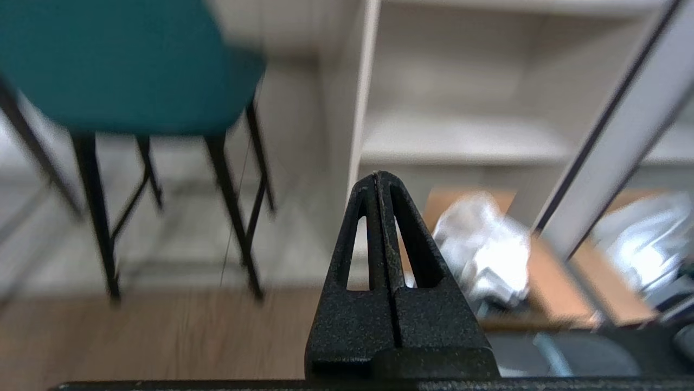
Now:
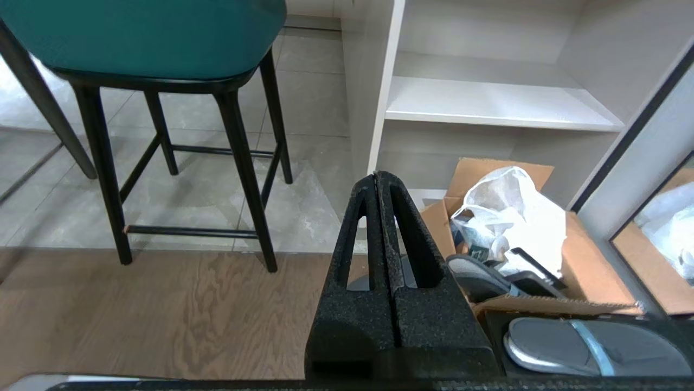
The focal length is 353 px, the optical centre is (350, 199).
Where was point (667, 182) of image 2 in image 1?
[613, 201]
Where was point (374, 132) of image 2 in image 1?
[351, 167]
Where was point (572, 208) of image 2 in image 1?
[536, 228]
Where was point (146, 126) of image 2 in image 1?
[132, 168]
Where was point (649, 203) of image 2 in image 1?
[600, 222]
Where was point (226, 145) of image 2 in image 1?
[212, 182]
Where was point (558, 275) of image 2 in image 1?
[525, 291]
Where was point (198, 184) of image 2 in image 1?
[184, 222]
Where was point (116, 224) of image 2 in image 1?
[107, 262]
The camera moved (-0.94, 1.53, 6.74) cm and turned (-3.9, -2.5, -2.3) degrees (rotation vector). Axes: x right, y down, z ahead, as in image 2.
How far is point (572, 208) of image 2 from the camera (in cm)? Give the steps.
In image 1: (536, 228)
Lens distortion: small
Without the rotation = (536, 228) rotated by (3.9, 2.5, 2.3) degrees = (554, 212)
Shift in x = 554 − 572 = -18 px
Pixels from centre = 554 − 350 = 204 px
Depth = (focal length × move right − pixels from centre × move ahead) / shift = (353 × (-0.94) − 204 × 6.74) / (-18) = (-331.82 − 1374.96) / (-18) = -1706.78 / (-18) = 94.8 cm
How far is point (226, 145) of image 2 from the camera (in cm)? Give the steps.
In image 1: (212, 182)
Lens distortion: small
Without the rotation = (212, 182) rotated by (3.9, 2.5, 2.3) degrees = (230, 153)
Shift in y = 153 − 145 = 8 px, too small to triangulate
Depth ≈ 137.7 cm
